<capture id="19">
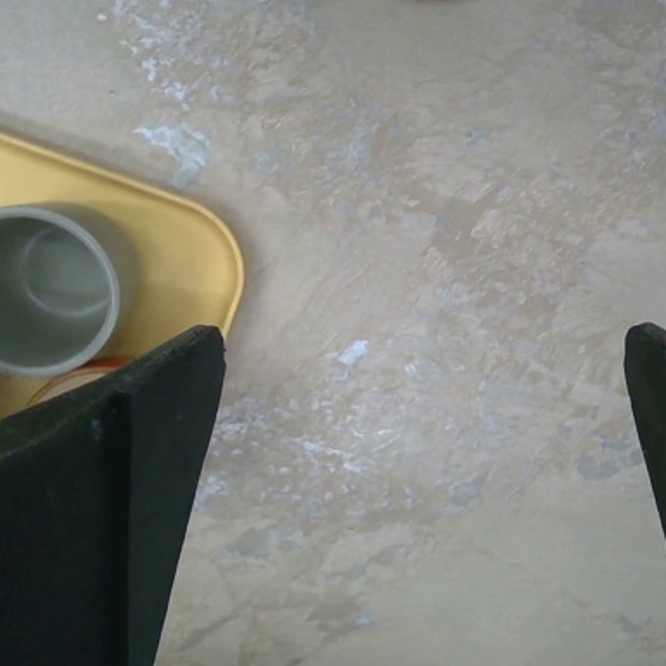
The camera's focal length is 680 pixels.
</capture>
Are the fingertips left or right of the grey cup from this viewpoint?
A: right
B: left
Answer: A: right
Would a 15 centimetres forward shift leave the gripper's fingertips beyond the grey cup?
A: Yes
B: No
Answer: A: Yes
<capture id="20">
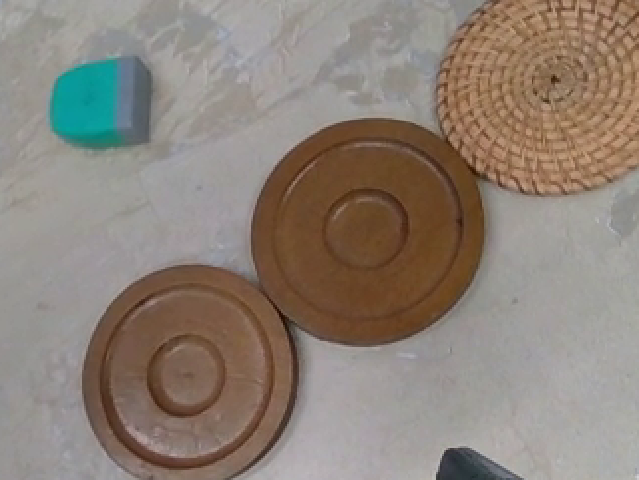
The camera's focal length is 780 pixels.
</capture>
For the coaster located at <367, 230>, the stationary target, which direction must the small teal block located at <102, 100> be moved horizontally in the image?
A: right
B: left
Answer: A: right
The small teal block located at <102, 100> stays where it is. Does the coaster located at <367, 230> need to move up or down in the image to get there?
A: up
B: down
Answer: A: up
